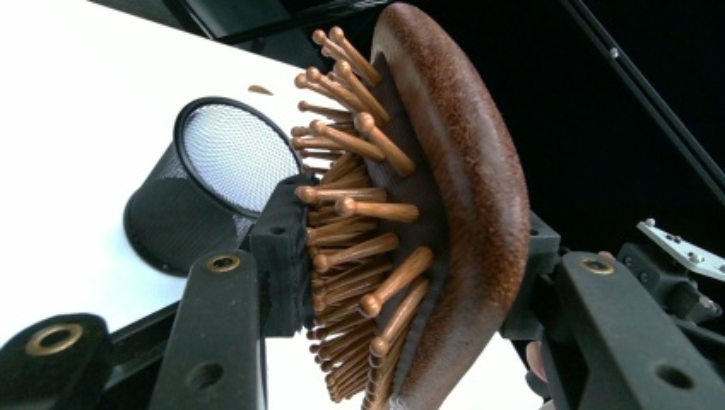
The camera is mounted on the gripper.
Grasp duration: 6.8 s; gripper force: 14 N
How much distance separates the camera from the point at (21, 311)? -> 195 millimetres
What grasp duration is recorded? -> 6.8 s
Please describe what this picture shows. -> A robotic gripper holds a brown wooden hairbrush with wooden bristles above a white surface, on which a black mesh container is also visible.
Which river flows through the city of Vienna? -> The Danube
Distance of the hairbrush @ (462, 197) from the lens? -> 65 millimetres
Depth reading at the point at (595, 98)? -> 1005 millimetres
how far away is the point at (445, 374) from the camera in this shot -> 79 millimetres
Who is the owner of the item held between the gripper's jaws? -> The photograph does not indicate who owns that item.
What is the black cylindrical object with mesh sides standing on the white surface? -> It appears to be a black mesh cup, of the kind used to hold pens.
